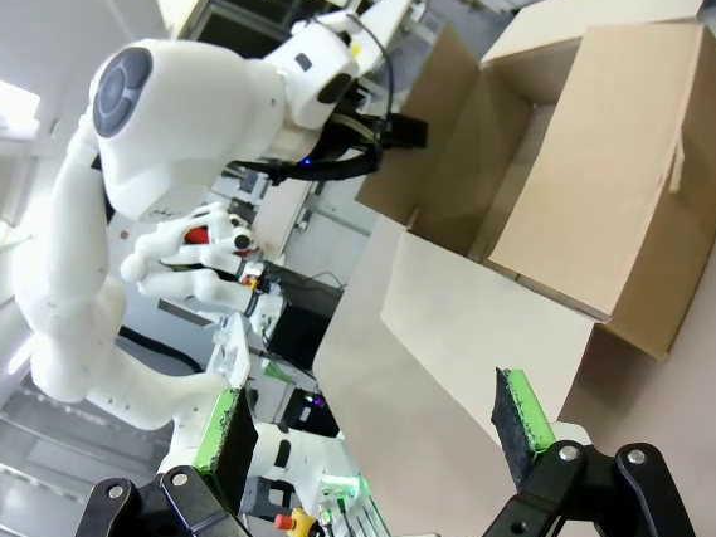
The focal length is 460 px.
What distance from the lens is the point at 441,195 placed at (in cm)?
57.3

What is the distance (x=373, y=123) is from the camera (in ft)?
1.396

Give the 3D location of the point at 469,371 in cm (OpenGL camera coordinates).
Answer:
(9.6, -8.8, -37.9)

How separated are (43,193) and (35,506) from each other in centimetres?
241.9

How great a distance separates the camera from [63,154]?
2809 millimetres

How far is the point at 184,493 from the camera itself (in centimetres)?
8.8

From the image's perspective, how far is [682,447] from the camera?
0.261 metres

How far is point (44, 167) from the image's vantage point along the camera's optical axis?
8.449ft

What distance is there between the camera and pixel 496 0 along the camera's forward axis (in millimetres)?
2354

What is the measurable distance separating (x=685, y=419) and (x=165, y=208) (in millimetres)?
434

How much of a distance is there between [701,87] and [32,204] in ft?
11.209

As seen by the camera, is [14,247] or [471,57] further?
[14,247]

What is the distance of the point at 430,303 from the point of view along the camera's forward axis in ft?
1.552

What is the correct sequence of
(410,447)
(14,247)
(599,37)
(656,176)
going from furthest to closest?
(14,247) → (410,447) → (599,37) → (656,176)

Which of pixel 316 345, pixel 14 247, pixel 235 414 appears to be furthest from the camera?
pixel 14 247

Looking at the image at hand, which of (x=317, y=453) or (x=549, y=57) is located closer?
(x=549, y=57)

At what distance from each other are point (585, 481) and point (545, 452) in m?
0.013

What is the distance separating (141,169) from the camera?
30.3 centimetres

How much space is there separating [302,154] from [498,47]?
1.063 ft

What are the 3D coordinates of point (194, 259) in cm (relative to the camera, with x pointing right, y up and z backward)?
(-70.1, 4.1, -188.5)

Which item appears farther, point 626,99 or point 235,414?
point 626,99

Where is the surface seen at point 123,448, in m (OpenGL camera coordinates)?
(-2.193, -1.669, -3.674)

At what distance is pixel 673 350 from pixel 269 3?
17.855 feet
